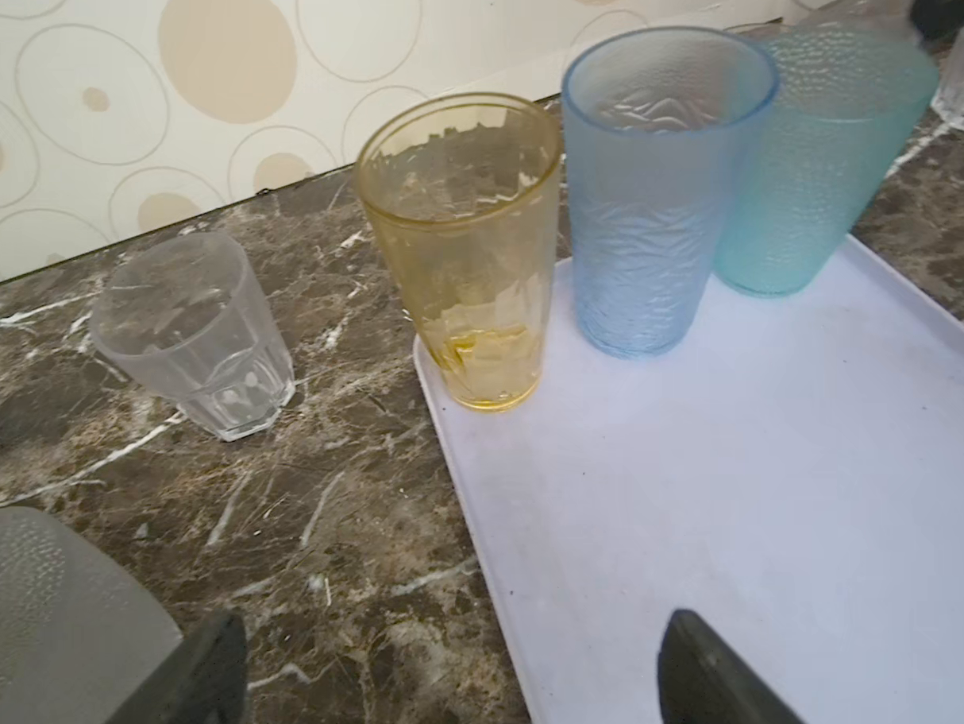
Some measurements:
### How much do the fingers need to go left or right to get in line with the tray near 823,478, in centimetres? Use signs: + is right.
17.8

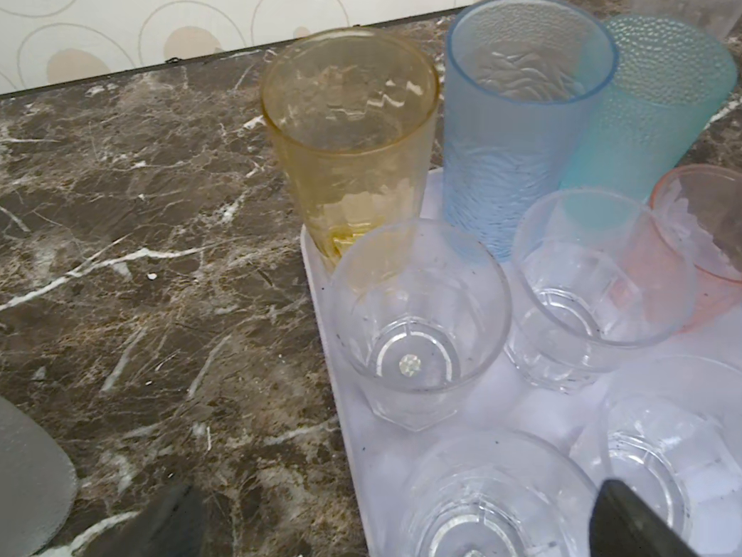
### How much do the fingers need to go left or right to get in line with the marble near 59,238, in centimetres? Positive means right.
-24.2

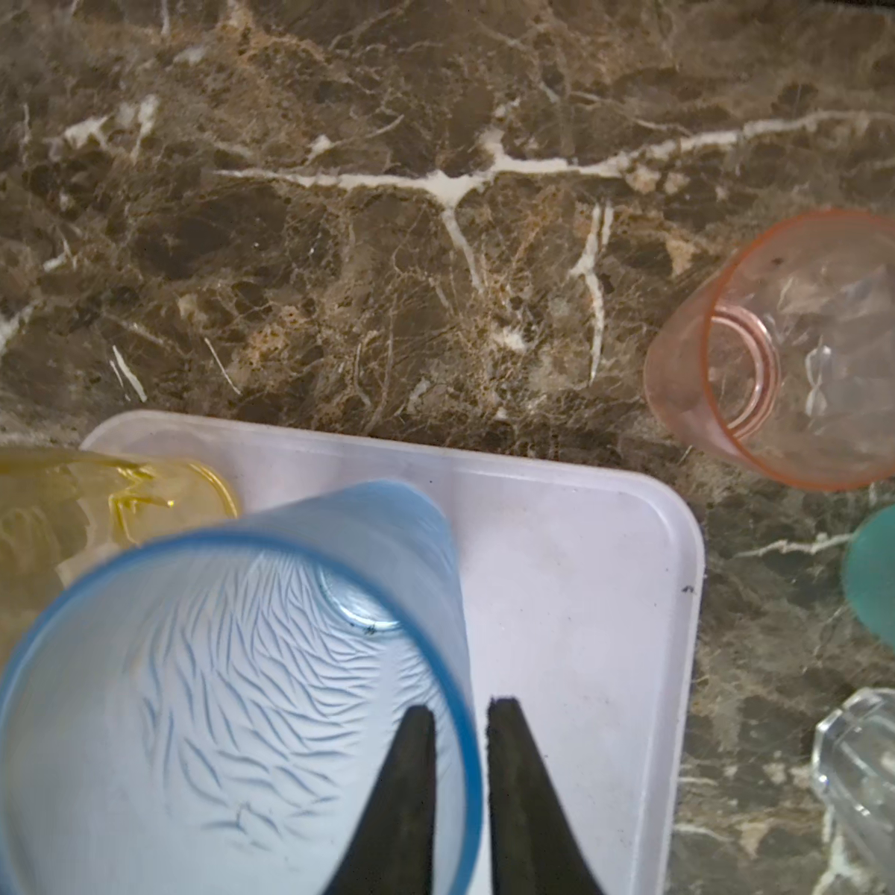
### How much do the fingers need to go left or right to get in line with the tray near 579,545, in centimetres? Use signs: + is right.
5.3

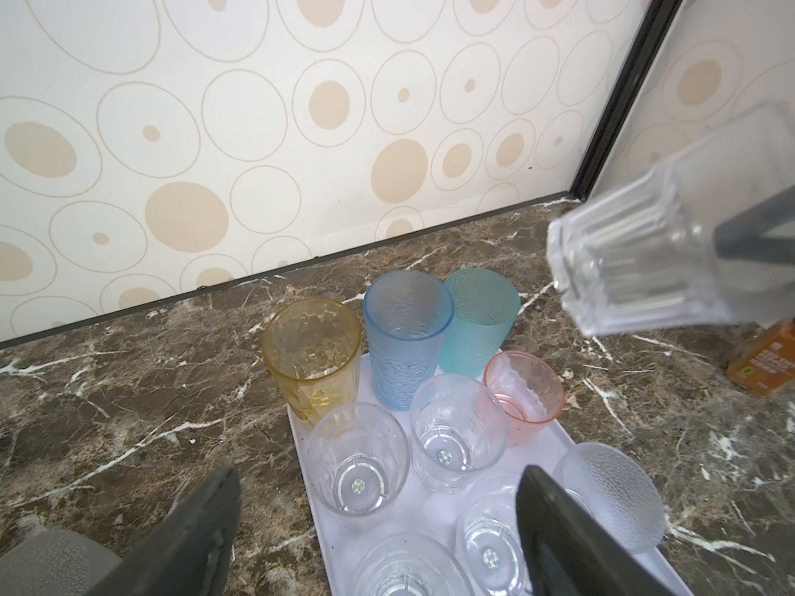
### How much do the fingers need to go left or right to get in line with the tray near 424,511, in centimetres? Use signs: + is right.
5.0

